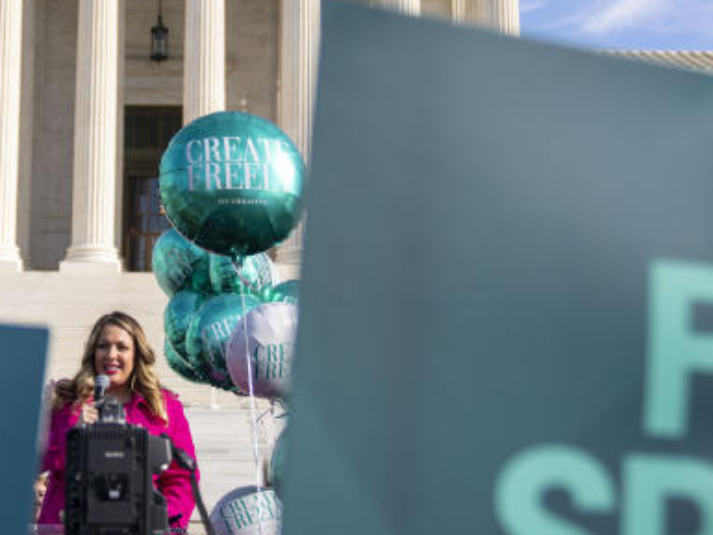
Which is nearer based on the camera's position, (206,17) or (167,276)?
(167,276)

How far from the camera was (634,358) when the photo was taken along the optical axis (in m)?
2.47

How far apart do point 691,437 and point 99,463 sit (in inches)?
98.8

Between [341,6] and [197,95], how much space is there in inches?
1008

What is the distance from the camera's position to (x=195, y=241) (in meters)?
8.02

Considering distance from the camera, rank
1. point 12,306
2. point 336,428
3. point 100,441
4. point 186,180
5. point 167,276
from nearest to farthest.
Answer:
point 336,428 → point 100,441 → point 186,180 → point 167,276 → point 12,306

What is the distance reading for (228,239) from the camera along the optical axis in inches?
313

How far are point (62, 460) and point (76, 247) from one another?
70.5 feet

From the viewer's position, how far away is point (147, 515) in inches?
177

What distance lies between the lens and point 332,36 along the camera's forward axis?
2.27 meters

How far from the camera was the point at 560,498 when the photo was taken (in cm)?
242

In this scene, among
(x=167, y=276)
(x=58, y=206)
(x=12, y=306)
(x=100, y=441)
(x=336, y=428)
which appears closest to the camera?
(x=336, y=428)

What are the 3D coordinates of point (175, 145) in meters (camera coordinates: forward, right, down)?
(7.89, -1.11, -0.75)

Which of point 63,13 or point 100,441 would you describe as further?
point 63,13

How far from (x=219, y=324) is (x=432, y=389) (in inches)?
233

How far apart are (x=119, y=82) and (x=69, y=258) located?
4.28 metres

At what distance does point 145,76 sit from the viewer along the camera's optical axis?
1222 inches

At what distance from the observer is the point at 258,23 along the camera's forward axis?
31579 mm

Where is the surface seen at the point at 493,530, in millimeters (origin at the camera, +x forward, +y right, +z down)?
(2344, 229, 451)

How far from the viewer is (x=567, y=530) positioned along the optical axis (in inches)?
95.1

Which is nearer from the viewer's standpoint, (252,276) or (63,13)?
(252,276)

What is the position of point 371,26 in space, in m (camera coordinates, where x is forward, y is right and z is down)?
(2.29, 0.03, -0.42)

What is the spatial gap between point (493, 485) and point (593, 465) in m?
0.20
